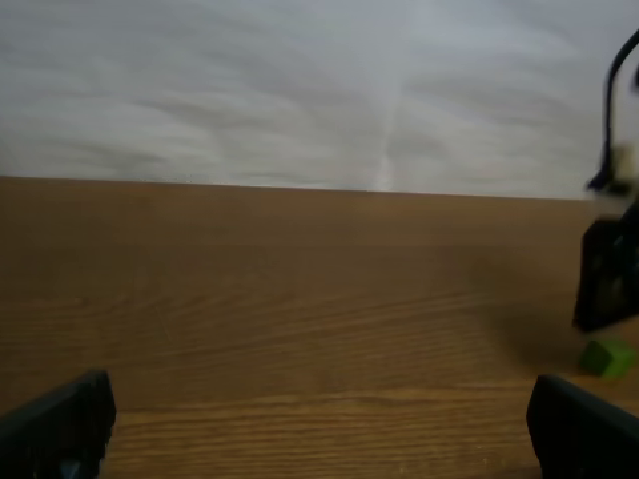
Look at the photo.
How far must I translate sideways so my jaws align with the green cube in m? right by 0.239 m
If I'm looking through this camera, how far away is the green cube in m? 0.371 m
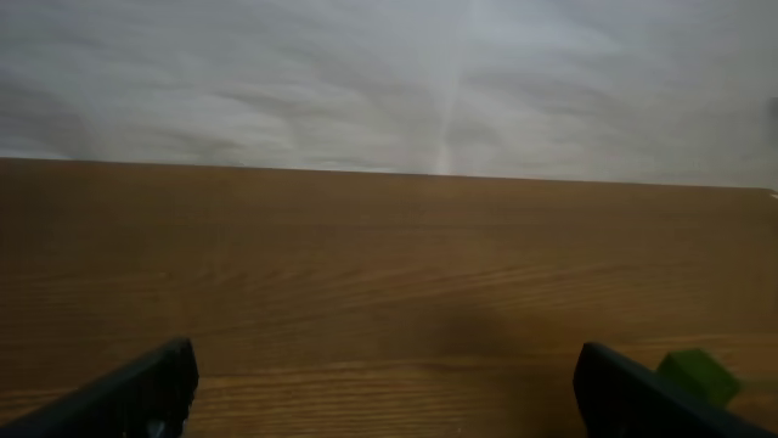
How far must I translate sideways so my jaws align with the green cube in m? right by 0.165 m
If I'm looking through this camera, how far away is the green cube in m? 0.215 m
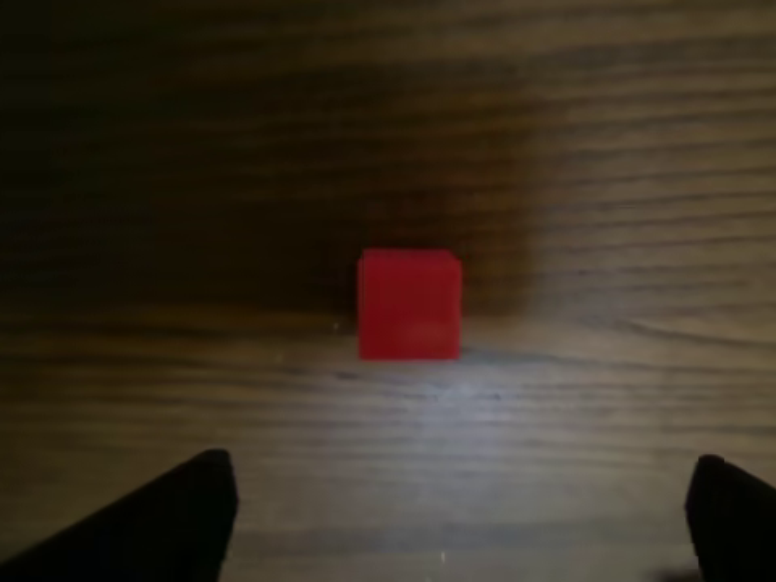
How far must I translate sideways so my jaws align with the small red plastic cube in m? left by 0.014 m
If I'm looking through this camera, how far away is the small red plastic cube in m? 0.129 m
